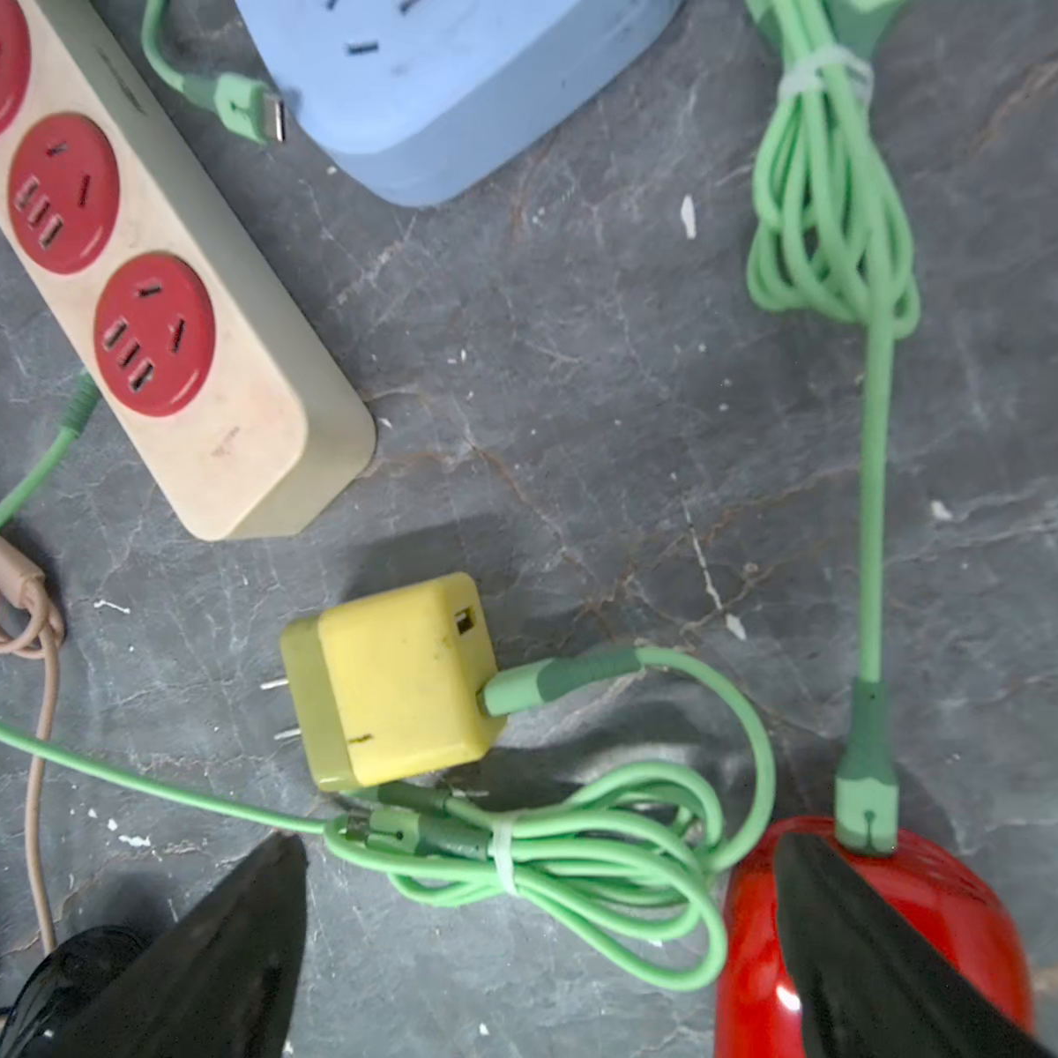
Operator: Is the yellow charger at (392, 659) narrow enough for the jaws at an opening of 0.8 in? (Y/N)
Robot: N
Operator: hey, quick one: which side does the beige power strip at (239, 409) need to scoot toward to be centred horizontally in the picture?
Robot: right
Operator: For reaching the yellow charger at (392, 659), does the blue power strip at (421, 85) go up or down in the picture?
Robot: down
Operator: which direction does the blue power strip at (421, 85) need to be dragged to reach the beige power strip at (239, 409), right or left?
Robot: left
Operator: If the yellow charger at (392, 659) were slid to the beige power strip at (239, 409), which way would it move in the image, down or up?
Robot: up
